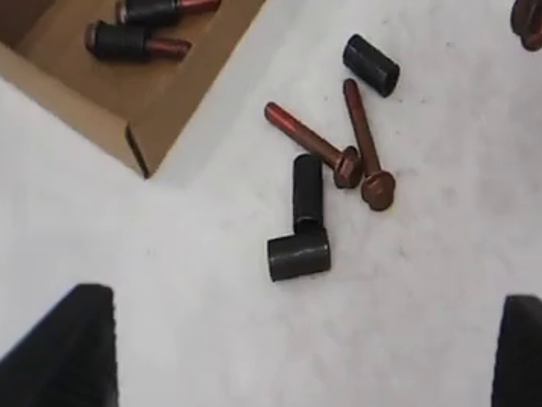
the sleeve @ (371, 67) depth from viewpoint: 40 cm.
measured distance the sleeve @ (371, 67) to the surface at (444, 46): 5 cm.
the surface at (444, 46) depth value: 42 cm.
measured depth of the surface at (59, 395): 10 cm.
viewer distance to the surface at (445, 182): 38 cm.
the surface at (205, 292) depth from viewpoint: 37 cm.
